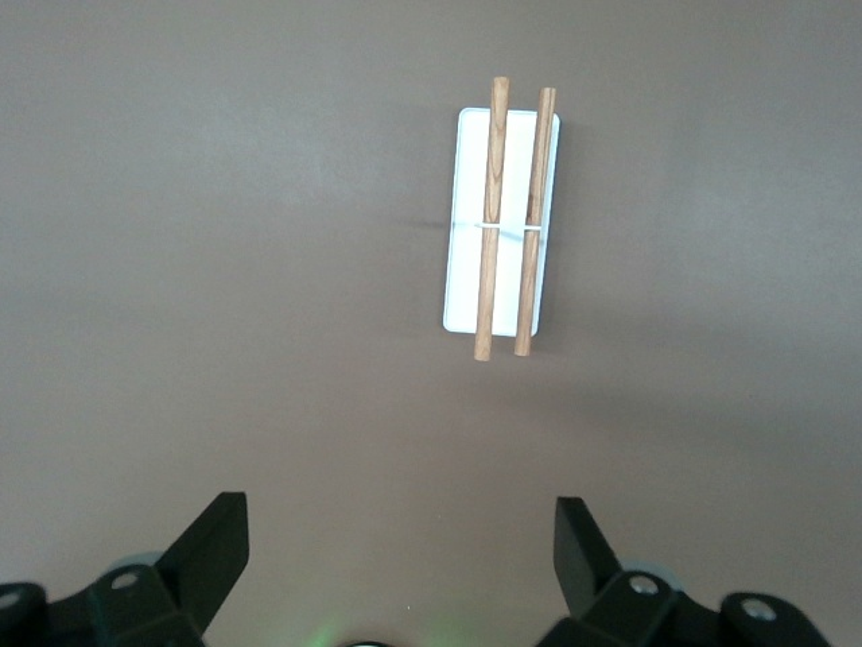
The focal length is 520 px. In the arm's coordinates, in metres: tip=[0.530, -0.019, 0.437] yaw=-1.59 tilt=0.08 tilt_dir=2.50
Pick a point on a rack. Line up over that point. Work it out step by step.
Rack: pixel (462, 276)
Spot straight below the gripper: (444, 324)
Error right in the image ≈ 0.020 m
Error up in the image ≈ 0.053 m
Image right, in the arm's axes = (cos(yaw), sin(yaw)) = (cos(-1.59), sin(-1.59)) = (-0.019, -1.000)
Image up, in the arm's axes = (-sin(yaw), cos(yaw)) = (1.000, -0.019)
Move = error right · image right + error up · image up = 0.020 · (-0.019, -1.000) + 0.053 · (1.000, -0.019) = (0.053, -0.021) m
Goal = tip + move = (0.530, -0.019) + (0.053, -0.021) = (0.583, -0.040) m
Length of the move = √(0.053² + (-0.021)²) = 0.057 m
Lined up to begin with (within 0.02 m)? 0.057 ≥ 0.02, so no
